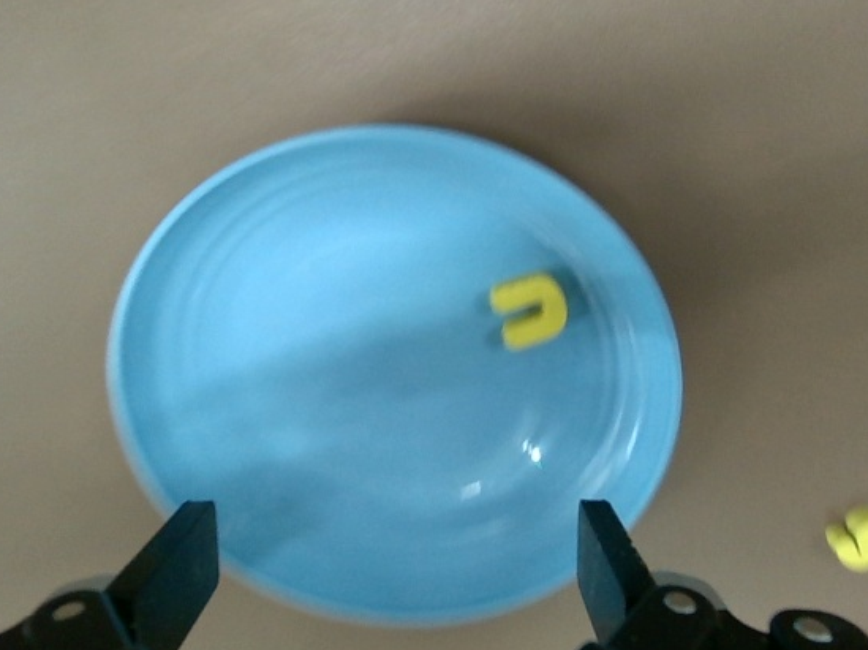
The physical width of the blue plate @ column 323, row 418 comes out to 19.4 centimetres.
